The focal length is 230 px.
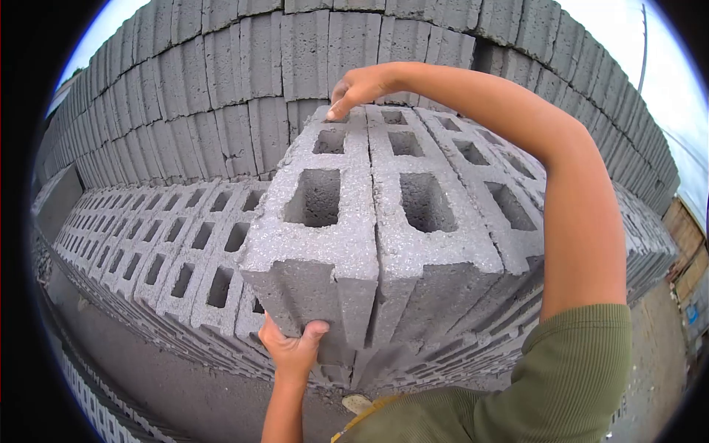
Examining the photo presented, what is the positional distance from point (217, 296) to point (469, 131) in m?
0.558

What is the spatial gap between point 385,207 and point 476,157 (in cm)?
21.9

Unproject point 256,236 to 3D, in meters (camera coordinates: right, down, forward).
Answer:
(-0.088, 0.007, 0.145)

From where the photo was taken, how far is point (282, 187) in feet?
0.623

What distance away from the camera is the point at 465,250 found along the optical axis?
0.163 metres

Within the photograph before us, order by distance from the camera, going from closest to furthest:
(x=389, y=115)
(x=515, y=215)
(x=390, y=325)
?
(x=390, y=325) < (x=515, y=215) < (x=389, y=115)

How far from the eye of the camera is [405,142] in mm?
328

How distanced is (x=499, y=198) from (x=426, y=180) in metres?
0.110

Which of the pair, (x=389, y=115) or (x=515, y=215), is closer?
(x=515, y=215)

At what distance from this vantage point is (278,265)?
0.464 feet

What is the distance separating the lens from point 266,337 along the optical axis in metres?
0.208

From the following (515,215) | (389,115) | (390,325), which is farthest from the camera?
(389,115)

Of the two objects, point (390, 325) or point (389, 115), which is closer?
point (390, 325)

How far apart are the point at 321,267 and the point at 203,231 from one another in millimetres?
445

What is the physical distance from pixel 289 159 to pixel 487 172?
23.8 cm

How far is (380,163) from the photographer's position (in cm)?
24.0

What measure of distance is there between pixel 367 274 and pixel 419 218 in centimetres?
16.0

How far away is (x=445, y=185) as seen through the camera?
222mm

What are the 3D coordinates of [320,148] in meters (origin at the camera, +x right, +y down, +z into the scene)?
(-0.089, -0.116, 0.319)

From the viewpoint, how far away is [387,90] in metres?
0.237

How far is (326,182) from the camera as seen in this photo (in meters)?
0.232

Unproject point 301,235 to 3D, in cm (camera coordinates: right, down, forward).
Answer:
(-5.5, 0.7, 15.3)
